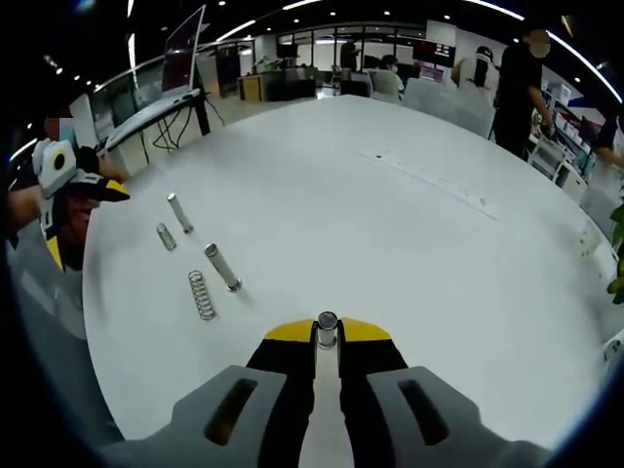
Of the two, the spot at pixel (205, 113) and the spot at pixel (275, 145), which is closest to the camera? The spot at pixel (275, 145) is closest.
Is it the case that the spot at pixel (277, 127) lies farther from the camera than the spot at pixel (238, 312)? Yes
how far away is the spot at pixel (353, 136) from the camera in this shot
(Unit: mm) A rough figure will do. Close to 451 mm.
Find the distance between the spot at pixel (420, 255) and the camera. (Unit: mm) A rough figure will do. Roughly 211 mm.
